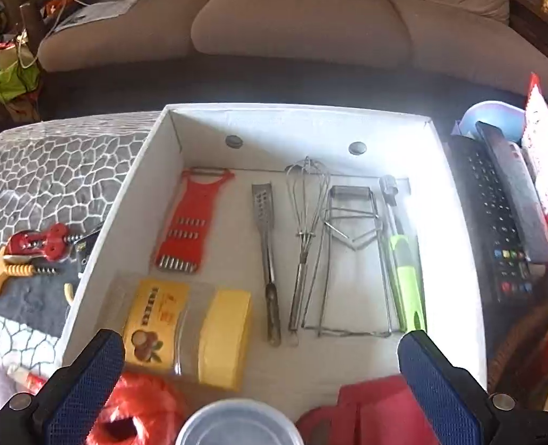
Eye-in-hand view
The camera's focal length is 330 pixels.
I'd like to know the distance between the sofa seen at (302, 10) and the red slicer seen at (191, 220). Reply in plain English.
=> The direct distance between the sofa seen at (302, 10) and the red slicer seen at (191, 220) works out to 0.78 m.
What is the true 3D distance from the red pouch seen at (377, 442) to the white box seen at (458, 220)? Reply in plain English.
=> The direct distance between the red pouch seen at (377, 442) and the white box seen at (458, 220) works out to 0.19 m.
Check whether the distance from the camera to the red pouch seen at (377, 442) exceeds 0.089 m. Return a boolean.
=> True
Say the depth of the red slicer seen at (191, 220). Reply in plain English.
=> The distance from the camera to the red slicer seen at (191, 220) comes out to 0.38 m.
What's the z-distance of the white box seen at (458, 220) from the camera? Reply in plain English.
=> From the look of it, the white box seen at (458, 220) is 0.25 m from the camera.
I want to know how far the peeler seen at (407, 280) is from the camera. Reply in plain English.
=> In camera coordinates, the peeler seen at (407, 280) has a depth of 0.32 m.
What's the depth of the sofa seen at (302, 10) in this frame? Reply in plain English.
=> Seen from the camera, the sofa seen at (302, 10) lies at a depth of 0.82 m.
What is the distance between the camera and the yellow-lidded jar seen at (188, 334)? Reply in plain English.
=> The camera sees the yellow-lidded jar seen at (188, 334) at a depth of 0.25 m.
